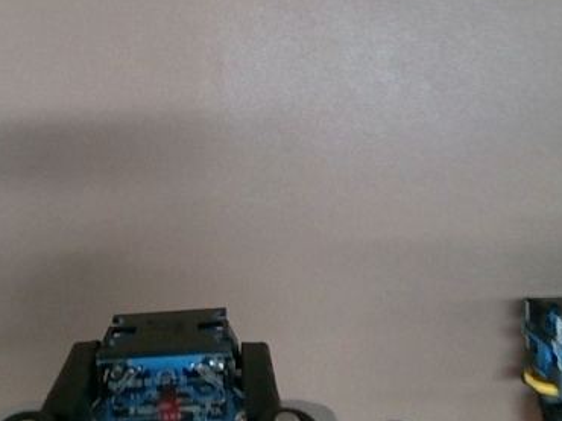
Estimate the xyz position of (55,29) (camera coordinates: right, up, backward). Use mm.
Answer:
(-104, 83, -255)

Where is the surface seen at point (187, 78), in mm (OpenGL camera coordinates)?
(-43, 61, -265)

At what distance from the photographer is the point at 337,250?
0.287 m

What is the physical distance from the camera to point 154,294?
28.2 centimetres

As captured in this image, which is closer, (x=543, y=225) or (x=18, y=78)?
(x=18, y=78)

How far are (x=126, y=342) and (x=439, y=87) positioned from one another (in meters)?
0.195

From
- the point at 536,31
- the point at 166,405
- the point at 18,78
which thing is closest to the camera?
the point at 166,405

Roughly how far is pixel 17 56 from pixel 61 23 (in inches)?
1.02

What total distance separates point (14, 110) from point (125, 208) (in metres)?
0.070

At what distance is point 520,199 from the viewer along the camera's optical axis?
291 millimetres

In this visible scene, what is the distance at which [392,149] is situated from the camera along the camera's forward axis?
281 mm

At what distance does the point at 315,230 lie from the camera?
0.933ft

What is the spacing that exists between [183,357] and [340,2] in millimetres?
189

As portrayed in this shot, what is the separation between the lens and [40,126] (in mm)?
262

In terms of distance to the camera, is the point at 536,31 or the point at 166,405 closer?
the point at 166,405

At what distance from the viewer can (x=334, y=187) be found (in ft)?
0.924

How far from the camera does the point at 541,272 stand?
0.980 ft

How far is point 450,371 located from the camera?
30.3cm

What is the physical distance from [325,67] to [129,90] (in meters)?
0.091

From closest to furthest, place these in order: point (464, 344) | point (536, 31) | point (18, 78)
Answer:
point (18, 78)
point (536, 31)
point (464, 344)

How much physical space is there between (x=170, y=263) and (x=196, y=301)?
2.2 cm

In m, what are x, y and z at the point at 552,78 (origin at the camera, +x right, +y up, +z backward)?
(0.124, 0.061, -0.282)

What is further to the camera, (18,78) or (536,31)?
(536,31)
